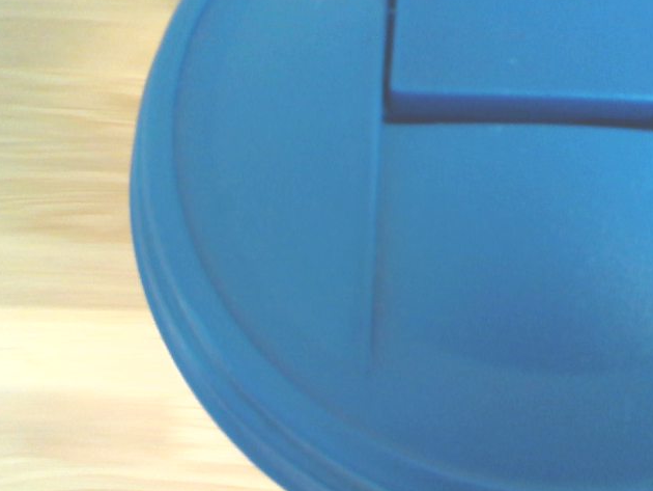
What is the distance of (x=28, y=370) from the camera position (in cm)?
43.6

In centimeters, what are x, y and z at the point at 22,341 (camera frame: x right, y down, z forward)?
(-21.2, 6.7, 44.3)

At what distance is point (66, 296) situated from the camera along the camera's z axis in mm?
455

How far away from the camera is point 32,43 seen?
52.7 cm

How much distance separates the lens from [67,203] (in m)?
0.48

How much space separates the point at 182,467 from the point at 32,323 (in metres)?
0.15

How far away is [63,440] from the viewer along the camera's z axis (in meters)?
0.42

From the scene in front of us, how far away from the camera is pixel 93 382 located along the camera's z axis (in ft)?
1.43

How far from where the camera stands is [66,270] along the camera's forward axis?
1.514ft

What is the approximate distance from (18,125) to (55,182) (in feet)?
0.20

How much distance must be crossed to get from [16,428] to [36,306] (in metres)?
0.08

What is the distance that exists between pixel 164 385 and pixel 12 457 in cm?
10.5

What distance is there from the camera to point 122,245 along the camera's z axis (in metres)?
0.47

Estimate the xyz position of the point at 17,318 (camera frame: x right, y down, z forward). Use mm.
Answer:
(-218, 51, 448)

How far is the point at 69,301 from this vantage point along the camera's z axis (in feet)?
1.49

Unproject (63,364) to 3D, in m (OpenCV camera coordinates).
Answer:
(-0.182, 0.083, 0.439)

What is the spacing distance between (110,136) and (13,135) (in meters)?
0.07

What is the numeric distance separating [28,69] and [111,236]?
16.7 cm
